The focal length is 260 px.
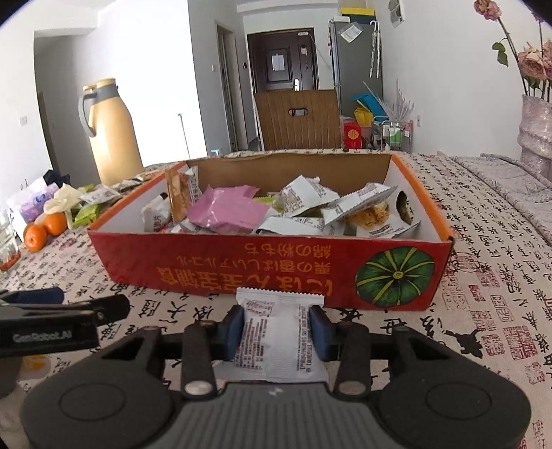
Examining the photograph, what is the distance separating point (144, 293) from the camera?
23.0 cm

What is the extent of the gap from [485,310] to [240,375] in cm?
20.9

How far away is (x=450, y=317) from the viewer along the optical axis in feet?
0.551

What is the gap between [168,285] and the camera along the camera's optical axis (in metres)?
0.222

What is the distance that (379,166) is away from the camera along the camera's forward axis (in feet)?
1.116

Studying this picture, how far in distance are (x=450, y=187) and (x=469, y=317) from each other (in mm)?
323

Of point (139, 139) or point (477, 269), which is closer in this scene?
point (477, 269)

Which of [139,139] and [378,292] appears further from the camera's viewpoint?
[139,139]

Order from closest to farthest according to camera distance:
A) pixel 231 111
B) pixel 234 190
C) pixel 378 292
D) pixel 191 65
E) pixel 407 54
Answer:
pixel 378 292 → pixel 234 190 → pixel 407 54 → pixel 191 65 → pixel 231 111

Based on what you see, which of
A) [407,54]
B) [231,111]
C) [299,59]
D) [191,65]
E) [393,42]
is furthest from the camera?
[299,59]

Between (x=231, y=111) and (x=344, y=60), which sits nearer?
(x=344, y=60)

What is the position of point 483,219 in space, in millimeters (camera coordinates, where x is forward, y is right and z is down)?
(294, 303, -16)

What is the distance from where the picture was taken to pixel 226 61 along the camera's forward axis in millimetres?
3236

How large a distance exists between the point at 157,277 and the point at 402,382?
220 millimetres

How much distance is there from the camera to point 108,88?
20.85 inches

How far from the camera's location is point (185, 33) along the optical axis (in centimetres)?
207.4

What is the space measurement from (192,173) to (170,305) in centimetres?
17.4

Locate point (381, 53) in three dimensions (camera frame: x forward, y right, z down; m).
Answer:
(2.253, 1.143, -1.911)

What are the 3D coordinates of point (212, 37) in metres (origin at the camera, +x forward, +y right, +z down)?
(2.597, -0.789, -2.380)

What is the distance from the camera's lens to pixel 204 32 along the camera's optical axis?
7.851 ft

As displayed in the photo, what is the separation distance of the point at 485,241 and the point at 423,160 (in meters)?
0.371

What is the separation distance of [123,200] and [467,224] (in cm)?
43.8

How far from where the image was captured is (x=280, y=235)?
0.167m
